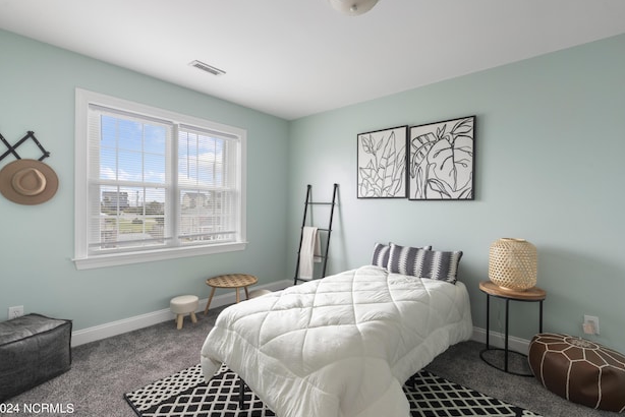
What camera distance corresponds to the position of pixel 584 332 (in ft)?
7.71

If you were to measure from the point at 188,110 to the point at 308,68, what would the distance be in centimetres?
148

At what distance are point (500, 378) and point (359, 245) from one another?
189cm

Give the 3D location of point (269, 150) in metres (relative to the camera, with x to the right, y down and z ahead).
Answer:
(-0.62, -0.84, 4.28)

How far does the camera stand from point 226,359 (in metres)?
1.73

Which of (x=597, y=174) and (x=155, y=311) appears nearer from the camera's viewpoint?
(x=597, y=174)

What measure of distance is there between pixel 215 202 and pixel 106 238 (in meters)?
1.23

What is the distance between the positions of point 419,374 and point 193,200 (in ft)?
9.43

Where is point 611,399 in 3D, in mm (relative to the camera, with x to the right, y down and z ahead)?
(1786, 1142, 1797)

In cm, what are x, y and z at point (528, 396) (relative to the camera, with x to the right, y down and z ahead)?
(144, 126, 200)

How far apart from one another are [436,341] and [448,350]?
713mm

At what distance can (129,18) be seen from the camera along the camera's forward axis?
211cm

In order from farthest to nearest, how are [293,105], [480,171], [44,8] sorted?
[293,105], [480,171], [44,8]

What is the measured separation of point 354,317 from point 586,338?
6.67ft

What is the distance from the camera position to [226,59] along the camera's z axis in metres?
2.69

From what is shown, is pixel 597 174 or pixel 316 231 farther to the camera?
pixel 316 231

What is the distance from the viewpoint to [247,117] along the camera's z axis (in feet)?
13.1

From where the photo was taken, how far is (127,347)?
2.59 m

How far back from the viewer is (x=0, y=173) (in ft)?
7.32

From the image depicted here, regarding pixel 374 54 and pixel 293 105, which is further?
pixel 293 105

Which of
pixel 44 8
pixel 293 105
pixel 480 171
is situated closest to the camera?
pixel 44 8

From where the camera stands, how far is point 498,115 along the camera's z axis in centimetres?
276

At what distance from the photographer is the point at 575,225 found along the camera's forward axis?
241 centimetres
